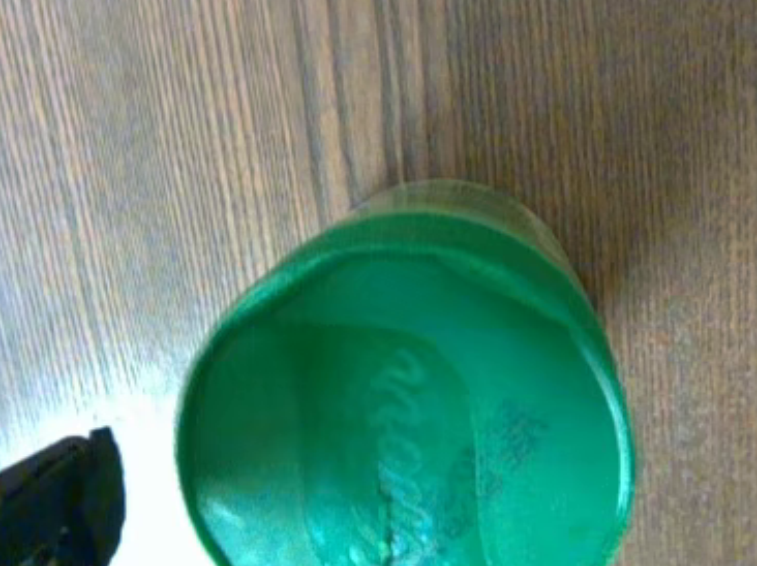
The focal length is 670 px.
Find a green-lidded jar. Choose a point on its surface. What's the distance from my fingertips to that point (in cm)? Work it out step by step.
Where the fingertips would meet: pixel (429, 481), depth: about 9.5 cm
Green-lidded jar: pixel (406, 445), depth: about 9.5 cm
Forward = object depth - fingertip depth = 9.5 - 9.5 = 0.0 cm
Right of the fingertips: about -0.3 cm
Down from the fingertips: about -0.5 cm
Distance = sqrt(forward^2 + right^2 + down^2) = sqrt(0.0^2 + (-0.3)^2 + (-0.5)^2) = 0.6 cm
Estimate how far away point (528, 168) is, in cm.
16.9
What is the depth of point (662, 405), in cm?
17.7
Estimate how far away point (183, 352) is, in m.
0.185
